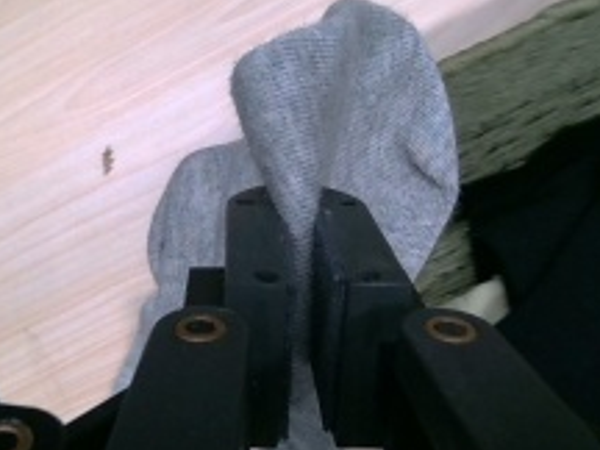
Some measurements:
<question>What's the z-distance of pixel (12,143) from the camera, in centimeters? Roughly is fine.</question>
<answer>33 cm</answer>
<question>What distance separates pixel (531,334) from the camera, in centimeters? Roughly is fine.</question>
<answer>27 cm</answer>
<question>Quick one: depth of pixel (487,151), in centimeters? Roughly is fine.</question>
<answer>32 cm</answer>
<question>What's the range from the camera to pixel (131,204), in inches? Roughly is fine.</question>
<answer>13 in</answer>
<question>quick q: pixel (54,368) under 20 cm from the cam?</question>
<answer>no</answer>
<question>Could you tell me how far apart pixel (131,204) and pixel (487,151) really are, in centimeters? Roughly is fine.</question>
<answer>19 cm</answer>
